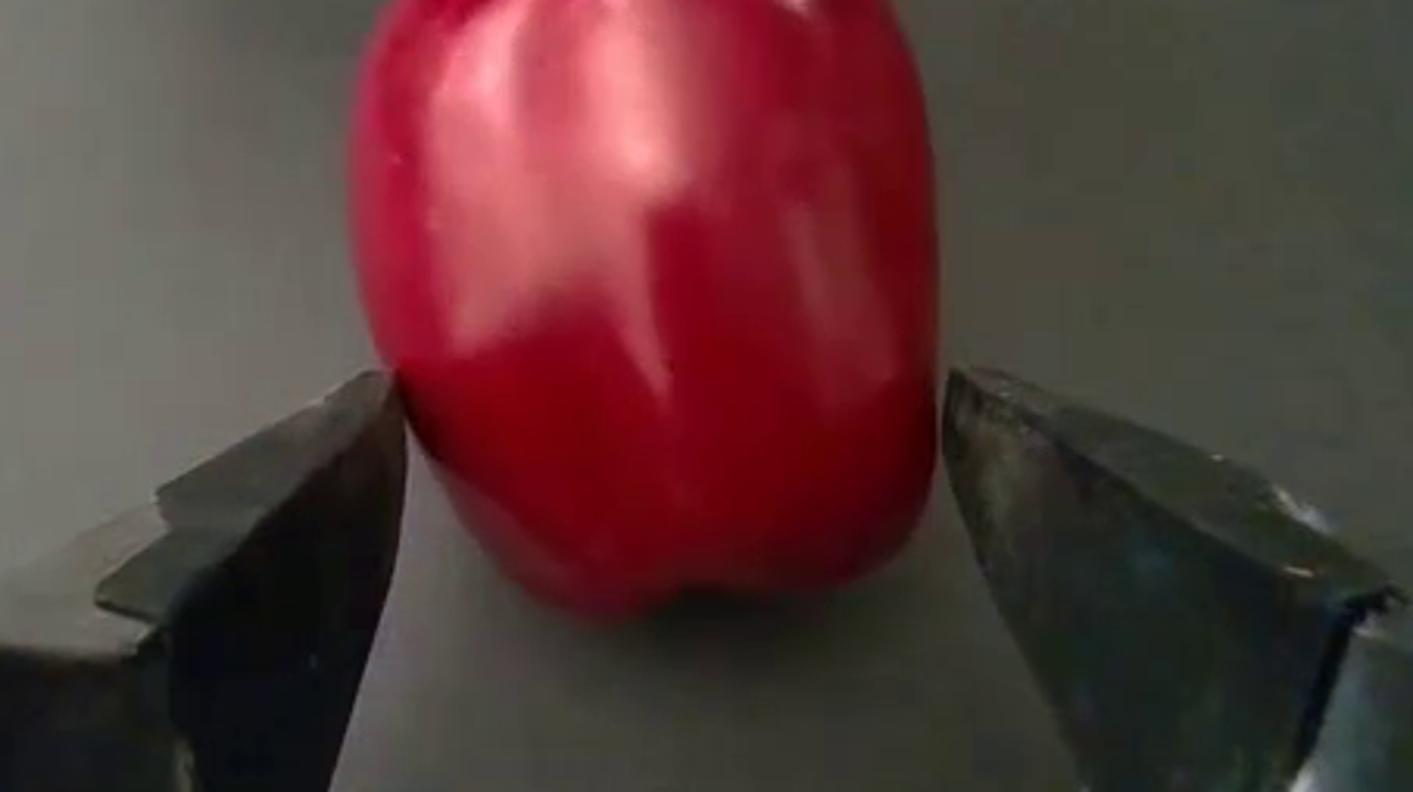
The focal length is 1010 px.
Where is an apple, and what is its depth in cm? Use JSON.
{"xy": [647, 229], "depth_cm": 9.6}
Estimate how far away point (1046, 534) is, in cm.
8.6
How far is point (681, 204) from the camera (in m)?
0.095
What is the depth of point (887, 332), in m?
0.101
